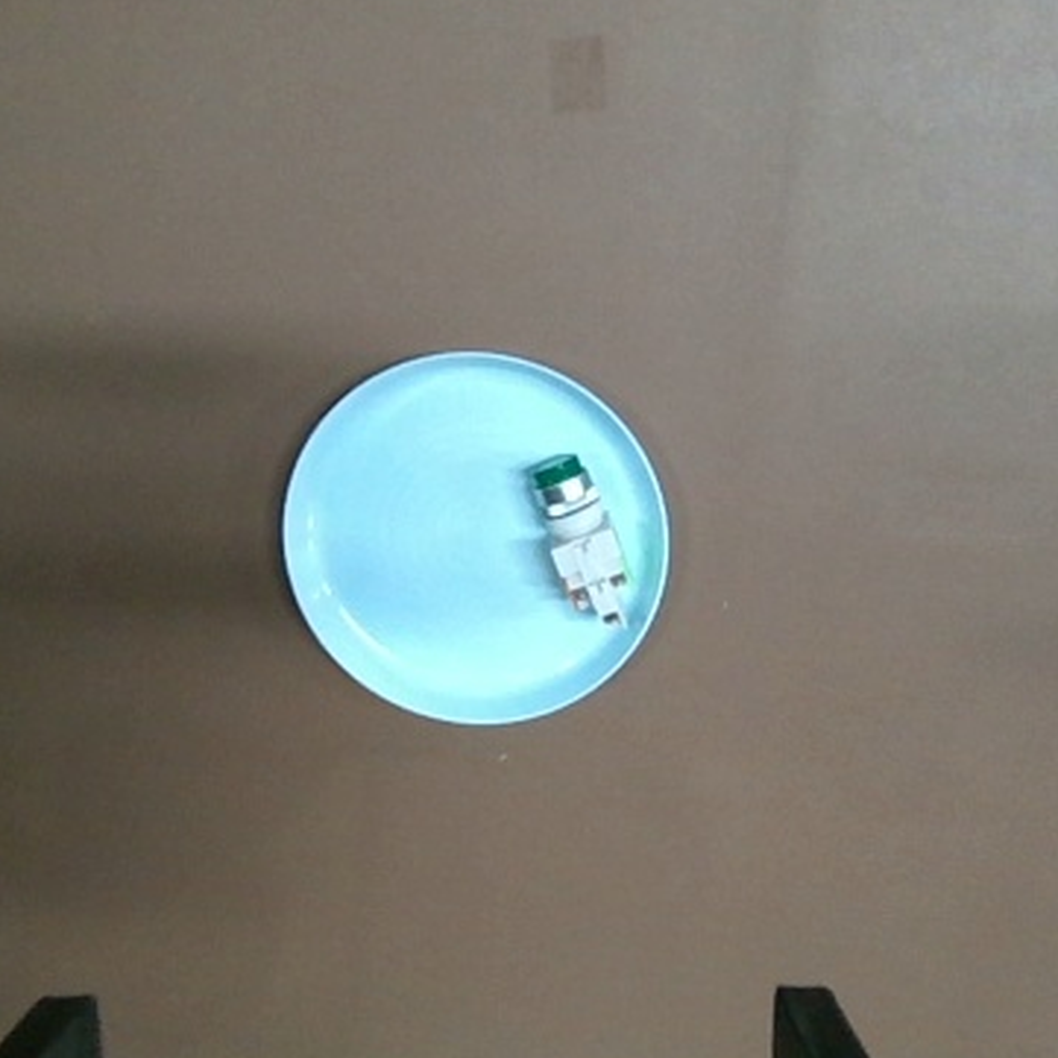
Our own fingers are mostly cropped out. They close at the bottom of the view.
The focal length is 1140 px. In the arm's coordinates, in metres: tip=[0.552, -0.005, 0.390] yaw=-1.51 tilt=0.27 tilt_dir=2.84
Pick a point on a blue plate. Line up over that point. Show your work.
Blue plate: at (420, 546)
Where the gripper would land: (573, 443)
Error right in the image: about -0.074 m
Error up in the image: about -0.052 m
Image right, in the arm's axes = (cos(yaw), sin(yaw)) = (cos(-1.51), sin(-1.51)) = (0.061, -0.998)
Image up, in the arm's axes = (-sin(yaw), cos(yaw)) = (0.998, 0.061)
Move = error right * image right + error up * image up = -0.074 * (0.061, -0.998) + (-0.052) * (0.998, 0.061) = (-0.056, 0.071) m
Target = tip + move = (0.552, -0.005) + (-0.056, 0.071) = (0.496, 0.066) m
Length of the move = sqrt((-0.056)^2 + 0.071^2) = 0.090 m
Lined up before moving (within 0.02 m)? 0.090 >= 0.02, so no
